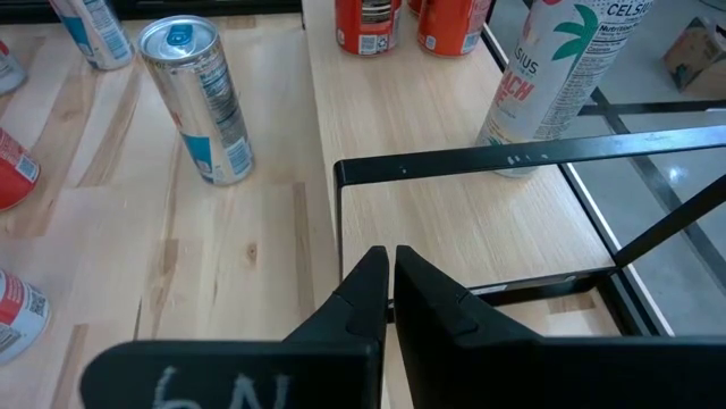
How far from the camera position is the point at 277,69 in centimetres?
43.8

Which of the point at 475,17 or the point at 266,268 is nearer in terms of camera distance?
the point at 266,268

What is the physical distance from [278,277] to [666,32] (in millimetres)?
2713

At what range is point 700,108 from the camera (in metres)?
1.70

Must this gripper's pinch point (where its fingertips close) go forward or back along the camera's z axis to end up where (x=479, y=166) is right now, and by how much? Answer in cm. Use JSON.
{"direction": "forward", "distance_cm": 2.1}

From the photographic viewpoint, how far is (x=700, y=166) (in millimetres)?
1514

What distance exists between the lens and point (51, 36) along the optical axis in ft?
1.51

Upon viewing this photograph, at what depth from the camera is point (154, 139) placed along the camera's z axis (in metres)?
0.37

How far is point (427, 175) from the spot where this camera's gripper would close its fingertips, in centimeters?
3.5

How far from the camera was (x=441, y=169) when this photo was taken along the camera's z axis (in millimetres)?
129

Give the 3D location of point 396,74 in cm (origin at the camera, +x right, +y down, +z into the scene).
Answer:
(3.6, -12.7, 37.1)

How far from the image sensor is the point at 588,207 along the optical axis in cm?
29.2

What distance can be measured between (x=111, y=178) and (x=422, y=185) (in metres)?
0.28

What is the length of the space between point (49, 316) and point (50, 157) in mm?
168

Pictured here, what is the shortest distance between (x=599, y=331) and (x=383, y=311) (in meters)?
0.28

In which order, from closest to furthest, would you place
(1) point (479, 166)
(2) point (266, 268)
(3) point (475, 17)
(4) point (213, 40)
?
(1) point (479, 166) < (4) point (213, 40) < (2) point (266, 268) < (3) point (475, 17)

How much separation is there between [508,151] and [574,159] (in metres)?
0.03

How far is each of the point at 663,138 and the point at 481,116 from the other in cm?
20.7

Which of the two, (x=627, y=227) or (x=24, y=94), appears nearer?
(x=24, y=94)

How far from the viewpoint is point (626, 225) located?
4.365 feet

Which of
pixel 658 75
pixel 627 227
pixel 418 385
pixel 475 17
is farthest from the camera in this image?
pixel 658 75

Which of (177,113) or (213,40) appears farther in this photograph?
(177,113)

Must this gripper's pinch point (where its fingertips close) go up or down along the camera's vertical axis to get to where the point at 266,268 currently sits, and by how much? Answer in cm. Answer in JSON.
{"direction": "down", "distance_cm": 3.6}

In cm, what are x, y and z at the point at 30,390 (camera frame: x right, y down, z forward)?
(-21.8, 12.5, 24.1)

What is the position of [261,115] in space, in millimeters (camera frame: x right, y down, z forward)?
(-106, -91, 395)

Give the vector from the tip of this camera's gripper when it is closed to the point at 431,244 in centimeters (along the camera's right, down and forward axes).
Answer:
(4.0, 1.3, 15.3)

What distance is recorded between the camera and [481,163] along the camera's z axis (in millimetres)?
131
